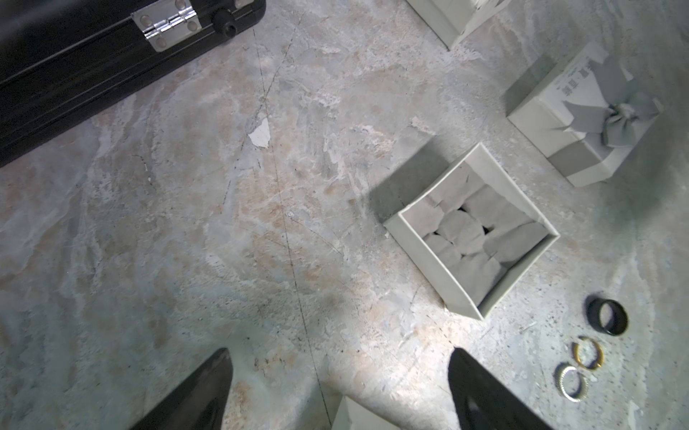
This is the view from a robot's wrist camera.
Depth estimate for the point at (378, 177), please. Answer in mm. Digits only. 178
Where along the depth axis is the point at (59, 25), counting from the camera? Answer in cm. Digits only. 11.9
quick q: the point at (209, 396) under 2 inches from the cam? no
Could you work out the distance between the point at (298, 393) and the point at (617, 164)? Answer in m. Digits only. 0.258
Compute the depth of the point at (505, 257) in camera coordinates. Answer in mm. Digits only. 148
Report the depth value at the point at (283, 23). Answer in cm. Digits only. 19.1
